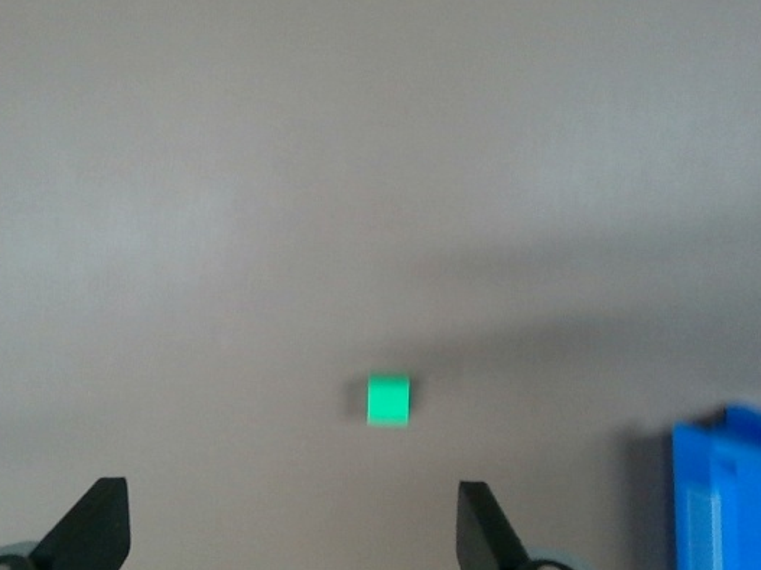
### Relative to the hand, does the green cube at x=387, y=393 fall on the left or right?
right

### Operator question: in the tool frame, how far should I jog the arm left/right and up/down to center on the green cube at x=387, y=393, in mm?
right 60 millimetres and down 43 millimetres

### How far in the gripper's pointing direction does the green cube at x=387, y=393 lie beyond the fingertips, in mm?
approximately 320 millimetres

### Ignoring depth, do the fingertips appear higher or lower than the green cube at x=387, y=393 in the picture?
lower

